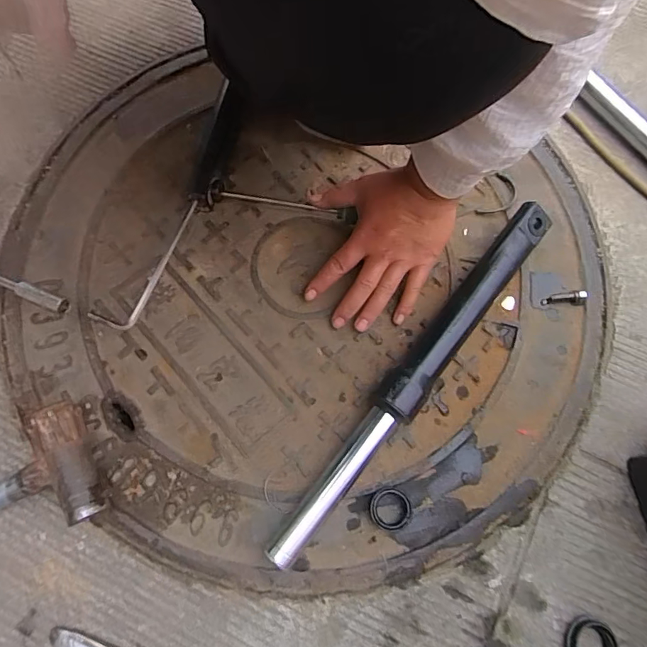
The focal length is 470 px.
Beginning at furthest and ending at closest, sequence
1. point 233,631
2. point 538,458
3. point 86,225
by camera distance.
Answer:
1. point 86,225
2. point 538,458
3. point 233,631

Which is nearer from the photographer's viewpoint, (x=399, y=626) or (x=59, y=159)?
(x=399, y=626)

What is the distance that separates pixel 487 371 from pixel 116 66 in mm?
539

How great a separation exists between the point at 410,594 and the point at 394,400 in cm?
16.3

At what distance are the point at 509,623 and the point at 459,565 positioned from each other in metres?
0.059

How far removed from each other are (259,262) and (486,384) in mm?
256

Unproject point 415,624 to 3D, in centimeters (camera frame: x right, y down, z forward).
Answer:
(7.6, 25.1, 39.3)

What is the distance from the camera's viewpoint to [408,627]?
0.391 m

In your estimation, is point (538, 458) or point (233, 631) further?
point (538, 458)

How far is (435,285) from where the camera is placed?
48.4cm

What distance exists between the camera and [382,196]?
44.0cm

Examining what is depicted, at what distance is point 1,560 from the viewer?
1.310 ft

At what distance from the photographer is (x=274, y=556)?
0.380m

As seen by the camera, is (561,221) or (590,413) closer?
(590,413)

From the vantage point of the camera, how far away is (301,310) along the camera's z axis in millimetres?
474

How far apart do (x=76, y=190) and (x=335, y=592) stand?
0.473 meters

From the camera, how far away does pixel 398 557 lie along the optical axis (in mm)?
408

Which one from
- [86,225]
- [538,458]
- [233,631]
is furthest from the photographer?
[86,225]

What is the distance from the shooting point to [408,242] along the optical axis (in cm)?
44.4

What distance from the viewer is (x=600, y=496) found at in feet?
1.395

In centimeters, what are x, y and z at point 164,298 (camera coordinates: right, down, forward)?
(-15.9, -2.5, 47.3)

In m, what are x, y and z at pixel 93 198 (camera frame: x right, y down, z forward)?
(-0.245, -0.133, 0.503)

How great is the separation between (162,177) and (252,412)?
0.907 feet
